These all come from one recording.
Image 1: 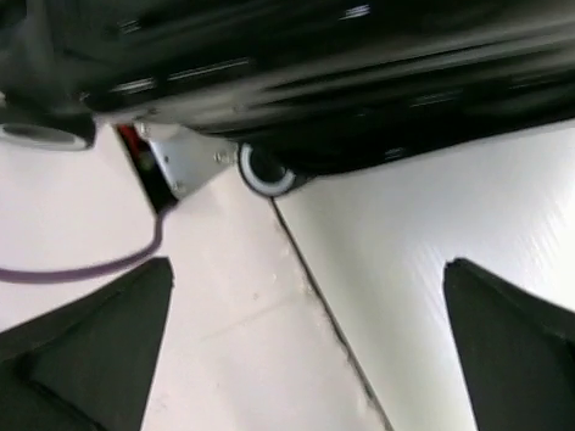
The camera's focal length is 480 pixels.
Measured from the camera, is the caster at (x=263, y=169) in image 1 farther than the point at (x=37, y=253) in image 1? no
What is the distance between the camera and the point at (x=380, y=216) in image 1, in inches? 14.2 inches
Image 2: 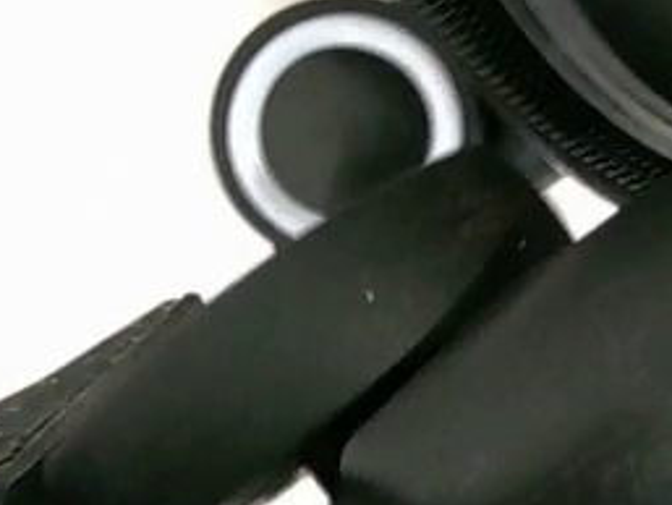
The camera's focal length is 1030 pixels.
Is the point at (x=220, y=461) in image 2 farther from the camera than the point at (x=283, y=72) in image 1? no
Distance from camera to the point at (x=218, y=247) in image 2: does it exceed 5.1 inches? yes
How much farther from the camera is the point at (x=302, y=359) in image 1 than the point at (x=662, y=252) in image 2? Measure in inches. 13.6 inches
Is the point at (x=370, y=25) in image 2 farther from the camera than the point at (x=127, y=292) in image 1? yes
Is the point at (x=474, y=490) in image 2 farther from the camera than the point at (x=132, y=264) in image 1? no
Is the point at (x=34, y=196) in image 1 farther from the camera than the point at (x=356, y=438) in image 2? yes
